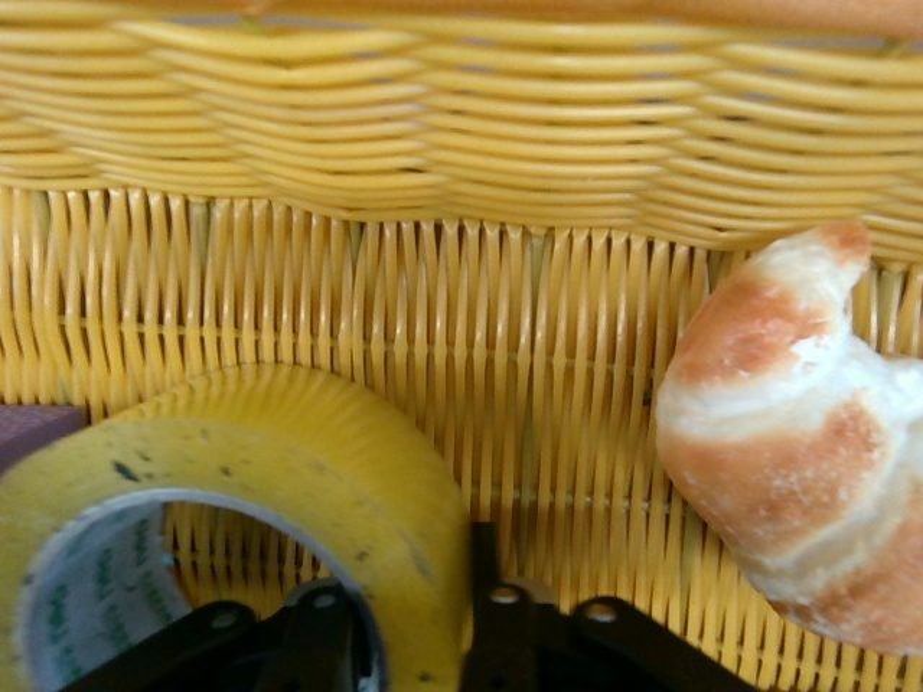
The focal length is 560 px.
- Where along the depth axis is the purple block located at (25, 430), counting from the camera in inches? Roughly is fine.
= 6
